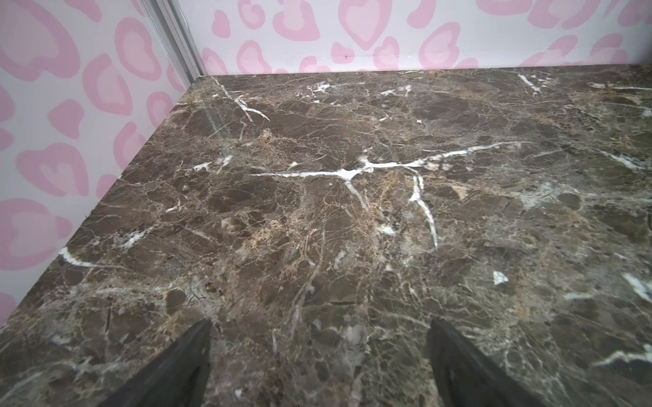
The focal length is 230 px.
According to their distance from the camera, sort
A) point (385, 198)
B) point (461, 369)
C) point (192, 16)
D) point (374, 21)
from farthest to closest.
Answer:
point (192, 16), point (374, 21), point (385, 198), point (461, 369)

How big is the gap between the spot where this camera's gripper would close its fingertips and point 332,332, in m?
0.066

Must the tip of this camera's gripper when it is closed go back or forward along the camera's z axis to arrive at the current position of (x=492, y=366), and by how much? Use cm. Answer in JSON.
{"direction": "back", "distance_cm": 2.5}

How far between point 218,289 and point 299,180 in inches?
4.57

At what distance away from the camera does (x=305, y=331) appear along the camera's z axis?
0.154m

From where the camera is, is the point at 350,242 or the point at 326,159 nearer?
the point at 350,242

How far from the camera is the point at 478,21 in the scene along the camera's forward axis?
1.002 feet

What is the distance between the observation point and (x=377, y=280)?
170mm

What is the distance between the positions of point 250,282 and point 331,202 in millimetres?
94

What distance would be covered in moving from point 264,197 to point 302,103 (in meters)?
0.159

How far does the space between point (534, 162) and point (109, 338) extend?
15.18 inches

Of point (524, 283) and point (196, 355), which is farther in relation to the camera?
point (524, 283)

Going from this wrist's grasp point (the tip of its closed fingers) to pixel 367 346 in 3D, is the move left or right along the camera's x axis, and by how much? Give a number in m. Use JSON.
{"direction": "right", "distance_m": 0.031}

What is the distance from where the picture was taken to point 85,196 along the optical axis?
0.260 metres

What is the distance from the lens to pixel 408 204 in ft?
0.673

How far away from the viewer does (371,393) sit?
0.438 ft

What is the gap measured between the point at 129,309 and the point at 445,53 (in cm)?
46.4

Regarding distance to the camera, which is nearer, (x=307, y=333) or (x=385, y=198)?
(x=307, y=333)

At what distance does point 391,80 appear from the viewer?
337 millimetres

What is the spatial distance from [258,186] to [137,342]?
146mm

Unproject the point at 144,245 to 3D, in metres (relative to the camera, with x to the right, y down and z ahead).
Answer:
(-0.156, 0.035, 0.205)

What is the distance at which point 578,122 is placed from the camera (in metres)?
0.248

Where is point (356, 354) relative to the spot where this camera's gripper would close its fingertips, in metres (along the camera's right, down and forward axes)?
(0.024, 0.039, 0.050)

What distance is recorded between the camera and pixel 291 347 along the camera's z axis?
0.150 m

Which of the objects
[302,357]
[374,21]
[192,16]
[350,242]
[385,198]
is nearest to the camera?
[302,357]

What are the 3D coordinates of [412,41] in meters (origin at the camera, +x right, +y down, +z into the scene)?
(0.136, -0.221, 0.332)

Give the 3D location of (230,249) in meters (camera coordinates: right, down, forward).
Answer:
(-0.075, 0.036, 0.195)
